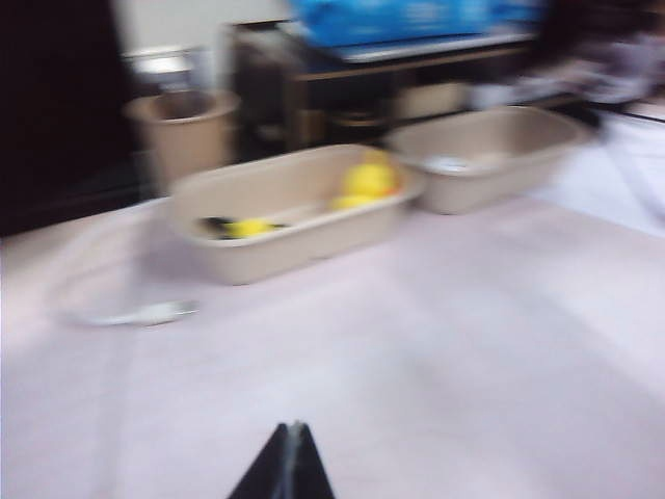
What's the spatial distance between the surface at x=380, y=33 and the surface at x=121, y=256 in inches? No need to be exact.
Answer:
11 inches
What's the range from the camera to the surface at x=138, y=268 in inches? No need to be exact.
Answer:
14 inches
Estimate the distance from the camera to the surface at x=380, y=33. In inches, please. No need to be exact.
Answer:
17 inches
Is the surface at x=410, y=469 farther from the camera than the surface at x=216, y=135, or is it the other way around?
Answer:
the surface at x=216, y=135
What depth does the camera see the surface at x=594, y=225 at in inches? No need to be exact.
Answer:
16 inches
